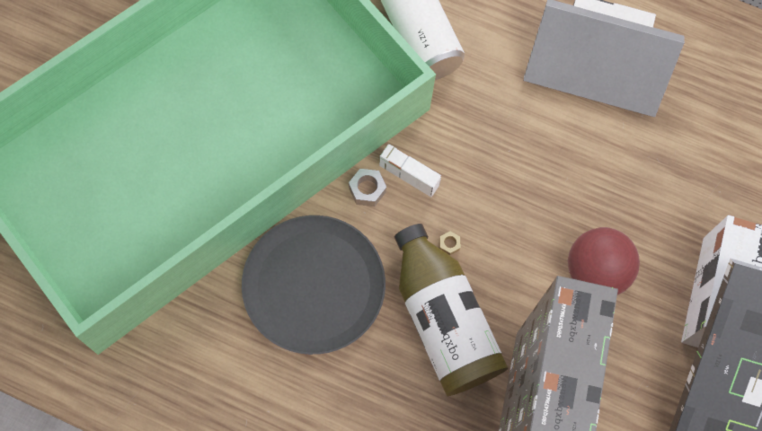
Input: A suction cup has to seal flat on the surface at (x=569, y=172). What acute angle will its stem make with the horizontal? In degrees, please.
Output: approx. 90°
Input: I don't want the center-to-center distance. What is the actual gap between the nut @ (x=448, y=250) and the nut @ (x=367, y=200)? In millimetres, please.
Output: approx. 71 millimeters
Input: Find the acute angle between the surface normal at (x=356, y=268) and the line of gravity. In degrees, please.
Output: approx. 0°
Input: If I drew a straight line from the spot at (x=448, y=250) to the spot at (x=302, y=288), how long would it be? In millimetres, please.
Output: approx. 146 millimeters
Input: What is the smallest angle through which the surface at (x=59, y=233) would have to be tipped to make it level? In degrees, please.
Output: approx. 0°
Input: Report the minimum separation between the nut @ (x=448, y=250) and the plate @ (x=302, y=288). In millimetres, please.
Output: approx. 59 millimeters
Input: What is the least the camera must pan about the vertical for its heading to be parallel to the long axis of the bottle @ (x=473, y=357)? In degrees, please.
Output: approx. 28°
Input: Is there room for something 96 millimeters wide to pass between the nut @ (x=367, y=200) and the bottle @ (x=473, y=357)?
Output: no
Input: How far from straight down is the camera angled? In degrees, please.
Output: approx. 18°
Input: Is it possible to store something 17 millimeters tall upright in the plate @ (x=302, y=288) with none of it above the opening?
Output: no
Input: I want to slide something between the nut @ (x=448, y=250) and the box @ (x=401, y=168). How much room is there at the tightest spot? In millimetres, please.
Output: approx. 42 millimeters
